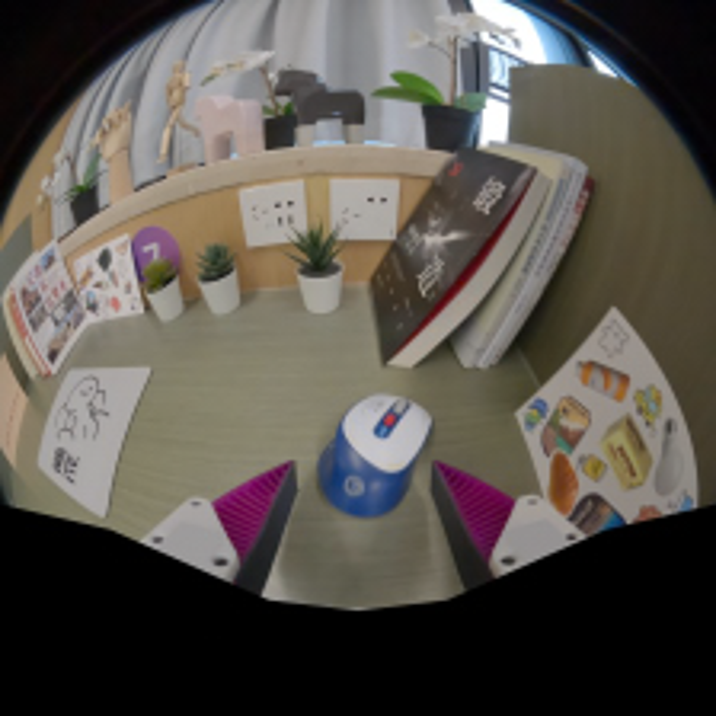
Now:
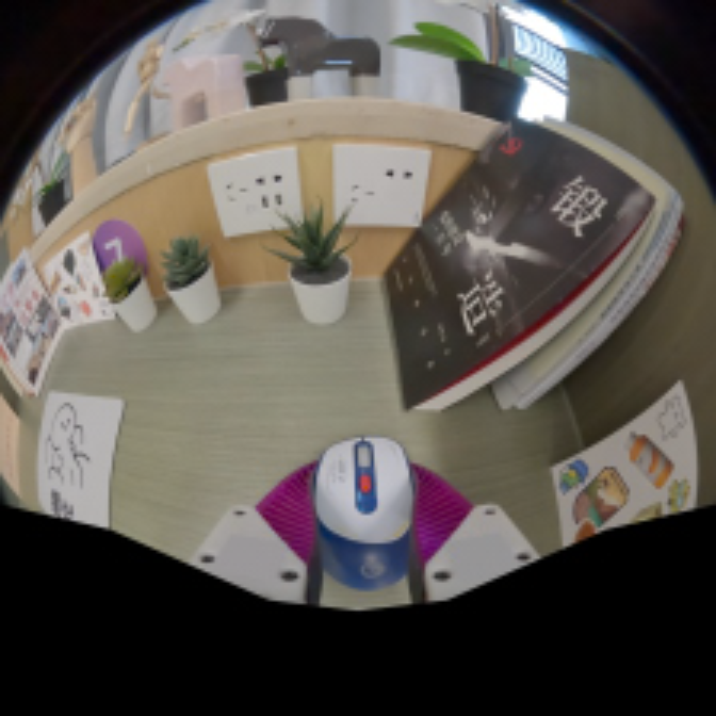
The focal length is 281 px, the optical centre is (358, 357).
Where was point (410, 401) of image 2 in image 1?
[386, 356]
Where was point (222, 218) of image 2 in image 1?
[246, 232]
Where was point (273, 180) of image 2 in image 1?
[286, 205]
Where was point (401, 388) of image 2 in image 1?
[380, 352]
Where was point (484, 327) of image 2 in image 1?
[432, 289]
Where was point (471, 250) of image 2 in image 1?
[426, 246]
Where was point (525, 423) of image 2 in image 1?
[487, 379]
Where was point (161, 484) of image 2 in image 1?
[179, 425]
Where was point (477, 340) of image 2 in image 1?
[428, 298]
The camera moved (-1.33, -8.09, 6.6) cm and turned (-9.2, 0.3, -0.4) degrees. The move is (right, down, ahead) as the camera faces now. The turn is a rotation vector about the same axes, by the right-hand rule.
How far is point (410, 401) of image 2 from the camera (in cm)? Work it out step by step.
Match in image 1: (386, 356)
Lens distortion: small
Corrected for the turn = (386, 356) rotated by (9.2, -0.3, 0.4) degrees = (385, 311)
Parallax in y = 311 − 401 = -90 px
Pixels from centre = 311 − 357 = -46 px
Depth = (focal length × move down − pixels from centre × move ahead) ÷ parallax = (281 × (-8.09) − (-46) × 6.6) ÷ (-90) = (-2273.29 − (-303.6)) ÷ (-90) = -1969.69 ÷ (-90) = 21.9 cm
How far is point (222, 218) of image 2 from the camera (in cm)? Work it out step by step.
Match in image 1: (246, 232)
Lens distortion: too large to triangulate
Depth ≈ 23.4 cm
